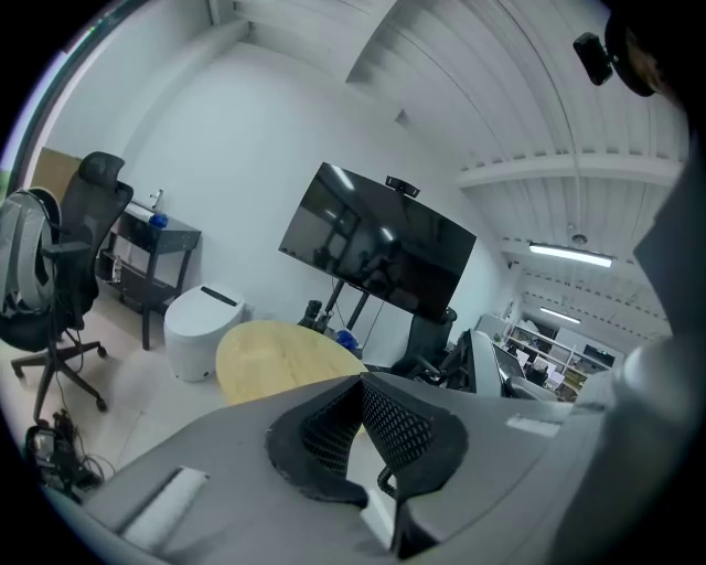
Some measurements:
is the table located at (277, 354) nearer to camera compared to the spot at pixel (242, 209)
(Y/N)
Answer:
Y.
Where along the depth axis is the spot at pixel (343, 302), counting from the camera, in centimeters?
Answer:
149.1 centimeters.
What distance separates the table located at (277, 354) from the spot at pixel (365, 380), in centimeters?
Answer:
52.1 centimeters.
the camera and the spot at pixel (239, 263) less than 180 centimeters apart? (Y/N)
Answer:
Y.
